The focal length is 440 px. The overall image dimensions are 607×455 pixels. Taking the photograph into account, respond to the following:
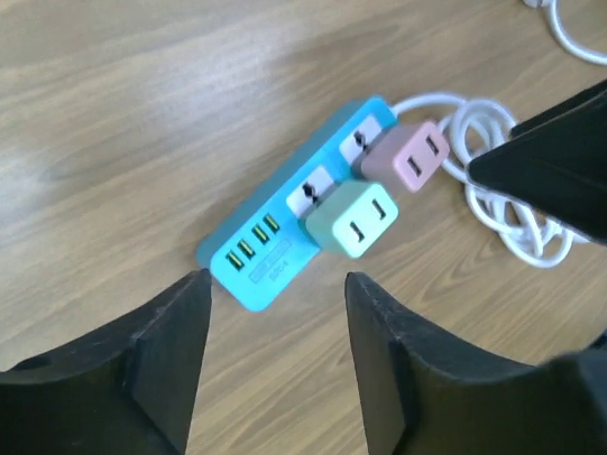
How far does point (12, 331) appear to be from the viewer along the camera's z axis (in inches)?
9.22

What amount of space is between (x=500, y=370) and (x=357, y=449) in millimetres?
337

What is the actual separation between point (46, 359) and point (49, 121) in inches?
7.69

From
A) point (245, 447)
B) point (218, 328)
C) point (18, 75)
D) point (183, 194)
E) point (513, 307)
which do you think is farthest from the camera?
point (513, 307)

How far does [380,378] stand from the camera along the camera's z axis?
0.314 feet

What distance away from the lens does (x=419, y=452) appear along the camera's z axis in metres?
0.07

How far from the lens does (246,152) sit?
282 millimetres

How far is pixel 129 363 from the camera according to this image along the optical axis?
0.263 feet

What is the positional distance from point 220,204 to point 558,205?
187 mm

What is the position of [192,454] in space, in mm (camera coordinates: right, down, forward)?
(-75, 154, 293)

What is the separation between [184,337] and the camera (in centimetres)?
11.9

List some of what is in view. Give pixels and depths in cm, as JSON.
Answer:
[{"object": "mint-green plug", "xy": [352, 220], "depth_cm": 23.5}, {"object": "mauve plug", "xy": [406, 156], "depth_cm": 24.6}]

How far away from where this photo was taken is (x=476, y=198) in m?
0.36

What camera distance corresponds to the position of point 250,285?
26.2 cm

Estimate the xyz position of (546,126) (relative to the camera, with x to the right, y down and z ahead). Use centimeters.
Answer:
(11.1, -4.6, 20.1)

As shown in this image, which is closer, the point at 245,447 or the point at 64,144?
the point at 64,144

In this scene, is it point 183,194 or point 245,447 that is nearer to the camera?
point 183,194

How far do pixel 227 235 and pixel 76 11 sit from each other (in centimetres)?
14.4
